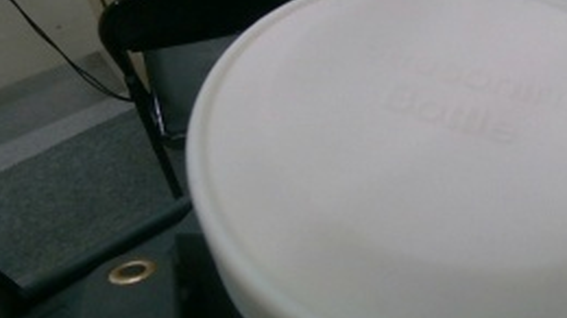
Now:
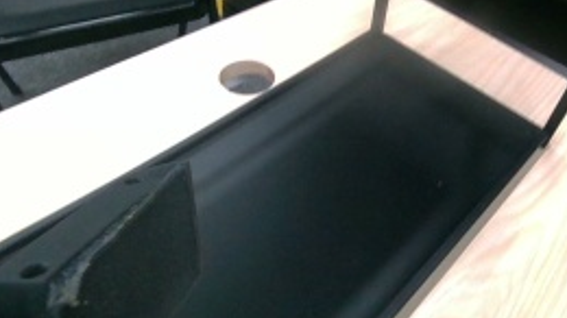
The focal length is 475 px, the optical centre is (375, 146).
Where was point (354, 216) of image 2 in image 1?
out of view
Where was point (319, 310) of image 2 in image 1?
out of view
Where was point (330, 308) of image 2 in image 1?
out of view
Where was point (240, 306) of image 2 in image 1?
out of view
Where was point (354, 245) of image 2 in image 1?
out of view
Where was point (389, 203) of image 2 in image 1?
out of view
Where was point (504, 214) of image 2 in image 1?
out of view
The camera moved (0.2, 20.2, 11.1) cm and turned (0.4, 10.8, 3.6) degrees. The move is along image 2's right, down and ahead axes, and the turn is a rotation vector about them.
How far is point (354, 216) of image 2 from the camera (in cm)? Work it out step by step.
Match in image 1: out of view, so can't triangulate
Depth by eye ~ 31.3 cm
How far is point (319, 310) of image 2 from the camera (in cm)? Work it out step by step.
Match in image 1: out of view, so can't triangulate
Depth by eye ~ 26.7 cm
